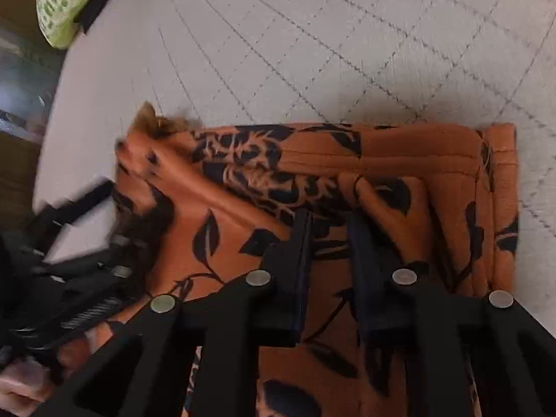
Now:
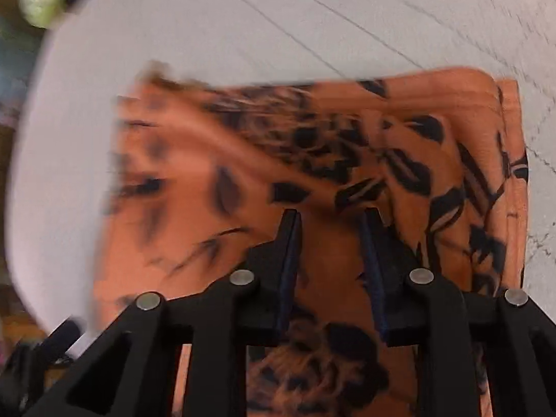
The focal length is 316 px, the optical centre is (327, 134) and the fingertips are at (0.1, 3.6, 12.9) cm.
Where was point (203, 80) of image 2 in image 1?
[193, 117]
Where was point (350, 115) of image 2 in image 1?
[326, 179]
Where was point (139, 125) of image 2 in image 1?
[125, 168]
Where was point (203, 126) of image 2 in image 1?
[187, 175]
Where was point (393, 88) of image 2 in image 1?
[369, 145]
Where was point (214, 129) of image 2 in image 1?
[197, 179]
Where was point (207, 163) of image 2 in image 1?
[191, 209]
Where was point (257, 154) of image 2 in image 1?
[239, 204]
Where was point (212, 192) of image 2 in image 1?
[195, 235]
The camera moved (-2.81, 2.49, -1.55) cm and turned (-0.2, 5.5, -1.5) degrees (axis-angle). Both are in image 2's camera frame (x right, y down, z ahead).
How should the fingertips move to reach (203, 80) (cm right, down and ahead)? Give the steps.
Match in image 1: (193, 117)
Lens distortion: small
Without the rotation = (193, 117) rotated by (0.2, -5.5, 1.5) degrees = (156, 111)
Shift in x = 156 − 203 = -47 px
Pixels from centre = 156 − 327 = -171 px
Depth = (focal length × move right − pixels from centre × move ahead) / shift = (316 × (-2.81) − (-171) × (-1.55)) / (-47) = (-887.96 − 265.05) / (-47) = -1153.01 / (-47) = 24.5 cm
Right of the camera ≈ -10.3 cm
Down from the camera ≈ -4.4 cm
Offset = (right, down, depth) − fingertips = (-10.3, -4.4, 24.5) − (0.1, 3.6, 12.9) = (-10.4, -8.0, 11.6) cm
Is that point where the fingertips would close? no
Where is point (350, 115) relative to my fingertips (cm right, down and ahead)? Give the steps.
Match in image 1: (326, 179)
Lens distortion: small
Without the rotation = (326, 179) rotated by (0.2, -5.5, 1.5) degrees = (294, 178)
Shift in y = 178 − 115 = 63 px
Pixels from centre = 178 − 134 = 44 px
Depth = (focal length × move down − pixels from centre × move ahead) / shift = (316 × 2.49 − 44 × (-1.55)) / 63 = (786.84 − (-68.2)) / 63 = 855.04 / 63 = 13.6 cm
Right of the camera = (x − centre x) × depth / focal length = (350 − 327) × 13.6 / 316 = 1.0 cm
Down from the camera = (y − centre y) × depth / focal length = (115 − 134) × 13.6 / 316 = -0.8 cm
Offset = (right, down, depth) − fingertips = (1.0, -0.8, 13.6) − (0.1, 3.6, 12.9) = (0.9, -4.4, 0.7) cm
Is that point where the fingertips would close? no
